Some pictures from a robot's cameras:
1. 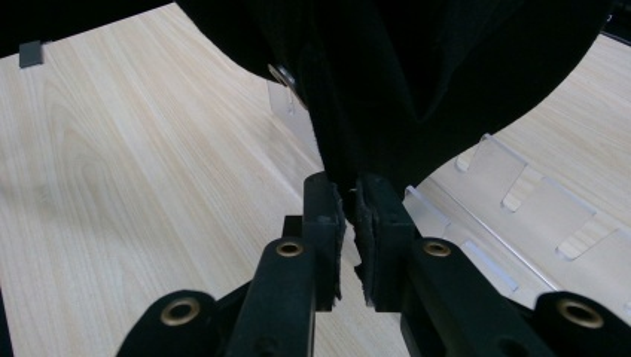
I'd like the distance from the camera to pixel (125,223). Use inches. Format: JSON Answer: {"estimate_in": 9.4}
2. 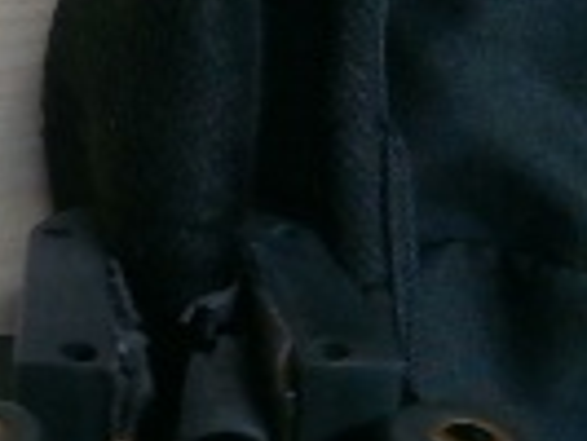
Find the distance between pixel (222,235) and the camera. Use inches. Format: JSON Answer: {"estimate_in": 3.9}
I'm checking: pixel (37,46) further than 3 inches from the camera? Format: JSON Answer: {"estimate": true}
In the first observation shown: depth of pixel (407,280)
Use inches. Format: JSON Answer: {"estimate_in": 3.1}
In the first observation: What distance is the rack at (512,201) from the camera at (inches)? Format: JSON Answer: {"estimate_in": 8.5}
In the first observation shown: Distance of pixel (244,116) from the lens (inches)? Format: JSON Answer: {"estimate_in": 11.8}
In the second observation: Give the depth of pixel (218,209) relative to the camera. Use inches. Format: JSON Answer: {"estimate_in": 3.9}
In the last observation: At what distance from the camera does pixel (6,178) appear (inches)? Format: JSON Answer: {"estimate_in": 5.0}
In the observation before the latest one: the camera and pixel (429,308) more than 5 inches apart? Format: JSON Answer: {"estimate": false}
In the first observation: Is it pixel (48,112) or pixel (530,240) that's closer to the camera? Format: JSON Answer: {"estimate": "pixel (530,240)"}
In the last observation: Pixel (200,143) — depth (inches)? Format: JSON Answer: {"estimate_in": 3.8}
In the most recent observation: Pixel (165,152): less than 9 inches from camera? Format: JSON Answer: {"estimate": true}
